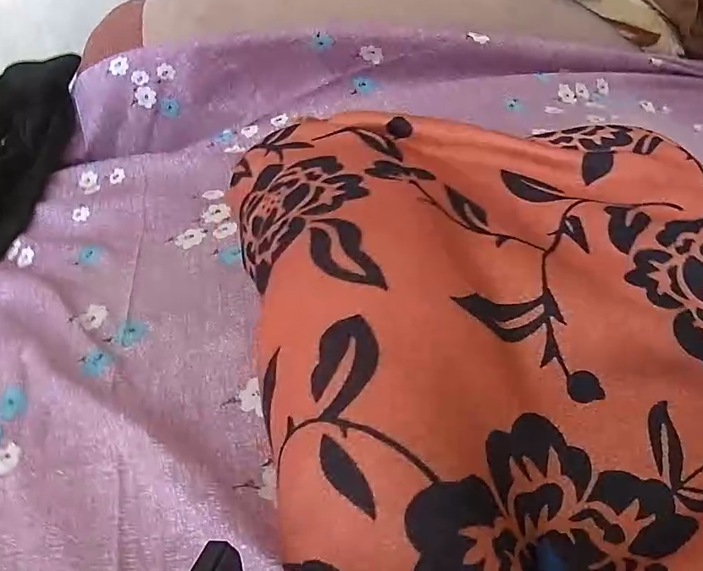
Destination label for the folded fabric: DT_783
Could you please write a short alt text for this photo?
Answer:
Patterned fabrics are spread out and bunched together, seen from close above.
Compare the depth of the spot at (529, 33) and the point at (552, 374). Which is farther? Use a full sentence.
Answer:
Of the spot at (529, 33) and the point at (552, 374), the one sitting further away is the spot at (529, 33).
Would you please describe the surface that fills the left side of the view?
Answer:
It is a light purple cloth with small white and blue flowers, somewhat wrinkled.
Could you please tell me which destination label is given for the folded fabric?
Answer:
The destination label given is DT_783.
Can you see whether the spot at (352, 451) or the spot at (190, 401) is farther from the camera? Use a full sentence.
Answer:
When the spot at (352, 451) and the spot at (190, 401) are compared by camera distance, the farther is the spot at (190, 401).
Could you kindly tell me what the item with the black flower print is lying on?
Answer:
A purple floral cloth
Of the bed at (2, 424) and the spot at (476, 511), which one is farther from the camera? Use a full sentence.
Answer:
Seen from the camera, of the spot at (476, 511) and the bed at (2, 424) the further one is the bed at (2, 424).
